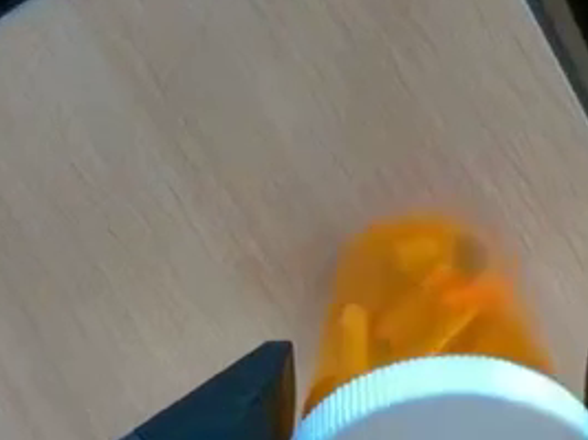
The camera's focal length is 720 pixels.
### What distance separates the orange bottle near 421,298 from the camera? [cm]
14.2

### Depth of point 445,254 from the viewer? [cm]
14.5

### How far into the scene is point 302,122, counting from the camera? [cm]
14.4

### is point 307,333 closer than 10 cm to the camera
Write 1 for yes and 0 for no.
0

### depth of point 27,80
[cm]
14.4

